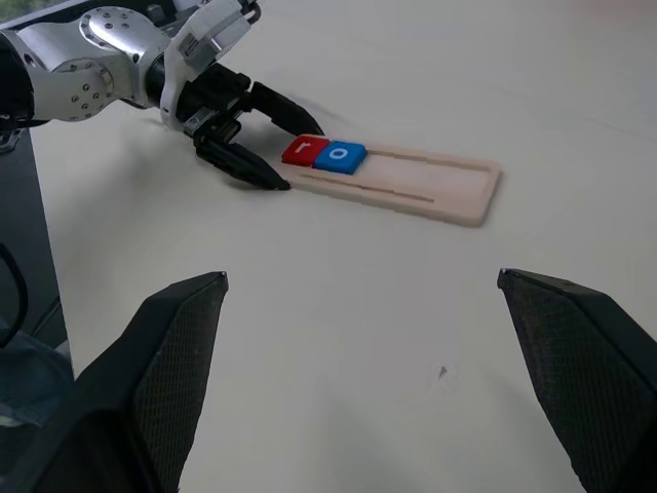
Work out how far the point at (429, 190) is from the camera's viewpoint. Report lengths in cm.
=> 29.0 cm
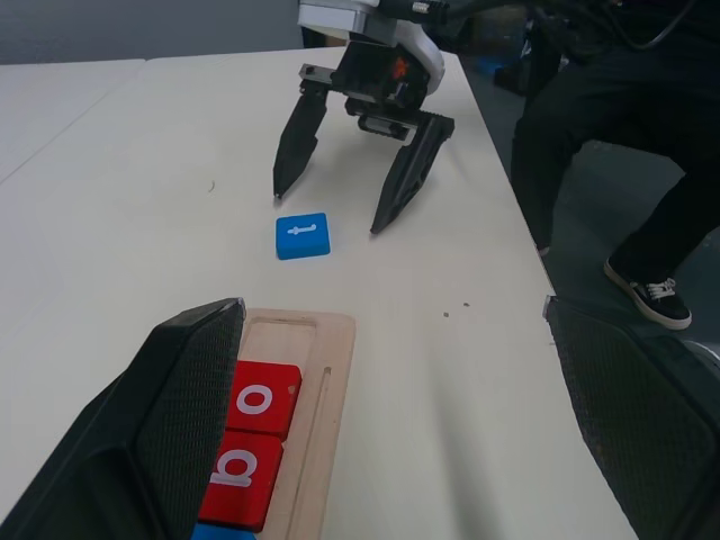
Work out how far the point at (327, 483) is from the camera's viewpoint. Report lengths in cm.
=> 17.6 cm
